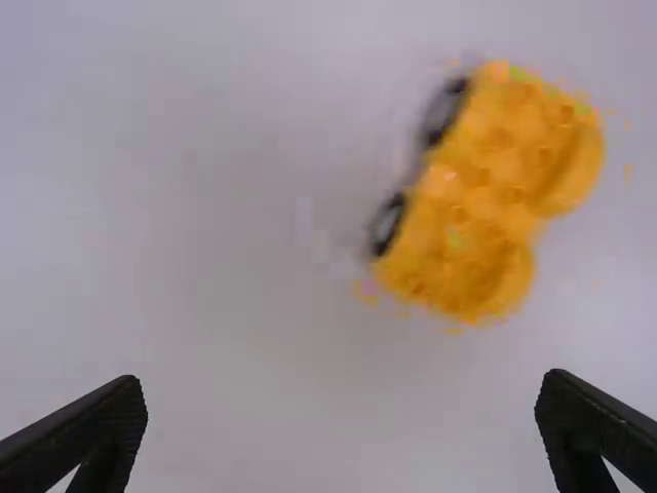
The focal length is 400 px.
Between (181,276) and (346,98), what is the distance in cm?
10.7

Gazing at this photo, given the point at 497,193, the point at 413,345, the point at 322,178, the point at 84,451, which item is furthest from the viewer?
the point at 413,345

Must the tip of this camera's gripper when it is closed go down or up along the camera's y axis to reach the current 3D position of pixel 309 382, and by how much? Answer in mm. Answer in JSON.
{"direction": "down", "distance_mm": 32}

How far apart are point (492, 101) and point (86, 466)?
152mm

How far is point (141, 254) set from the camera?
17.8 cm

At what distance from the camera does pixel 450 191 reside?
0.15 metres

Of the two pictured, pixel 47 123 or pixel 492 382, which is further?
pixel 492 382

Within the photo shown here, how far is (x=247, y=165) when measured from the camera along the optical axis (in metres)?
0.17

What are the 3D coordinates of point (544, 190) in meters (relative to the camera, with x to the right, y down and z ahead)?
(0.075, -0.022, 0.145)

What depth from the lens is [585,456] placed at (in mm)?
79

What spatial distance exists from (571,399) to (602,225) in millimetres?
129

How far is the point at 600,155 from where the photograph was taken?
0.14m

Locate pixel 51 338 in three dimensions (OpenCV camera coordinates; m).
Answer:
(-0.137, 0.042, 0.190)

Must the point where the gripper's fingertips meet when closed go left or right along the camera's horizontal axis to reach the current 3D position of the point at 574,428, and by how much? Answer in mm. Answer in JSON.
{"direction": "right", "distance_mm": 46}

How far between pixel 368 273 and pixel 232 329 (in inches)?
2.74

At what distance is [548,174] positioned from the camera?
0.472ft

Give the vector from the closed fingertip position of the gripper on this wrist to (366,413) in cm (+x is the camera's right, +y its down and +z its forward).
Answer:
(1.5, 5.0, 11.2)

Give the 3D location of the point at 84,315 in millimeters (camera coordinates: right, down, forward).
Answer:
(-119, 31, 187)

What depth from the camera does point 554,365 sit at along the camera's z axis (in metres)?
0.20

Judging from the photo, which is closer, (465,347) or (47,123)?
(47,123)

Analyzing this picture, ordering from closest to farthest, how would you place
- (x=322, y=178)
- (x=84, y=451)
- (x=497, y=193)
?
(x=84, y=451) → (x=497, y=193) → (x=322, y=178)

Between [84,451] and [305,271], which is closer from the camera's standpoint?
[84,451]

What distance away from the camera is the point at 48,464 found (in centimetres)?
6.3

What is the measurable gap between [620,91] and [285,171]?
0.14 metres

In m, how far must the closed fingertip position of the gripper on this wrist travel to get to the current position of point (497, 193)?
0.10

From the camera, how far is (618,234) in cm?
18.0

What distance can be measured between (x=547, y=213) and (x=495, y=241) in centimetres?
2.2
